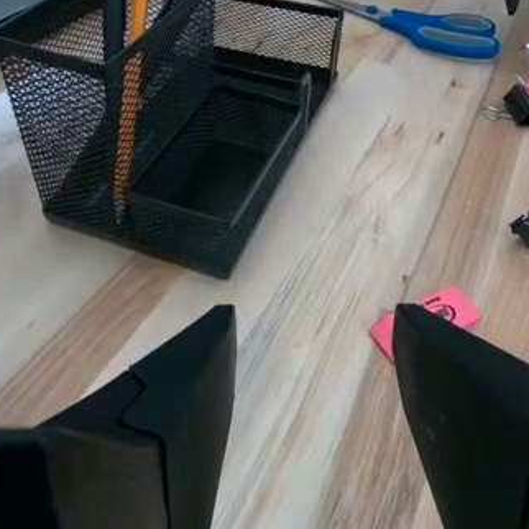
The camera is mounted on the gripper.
If the photo were mistakenly rotated 180 degrees and then flipped left-to-right, which side of centre would the scissors at <454, 35> be on, right or left? Format: JSON
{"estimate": "right"}

In normalised coordinates running from -1 at the right edge to +1 at the left edge, is the scissors at <454, 35>'s horizontal coordinate negative or positive? Format: JSON
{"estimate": "negative"}

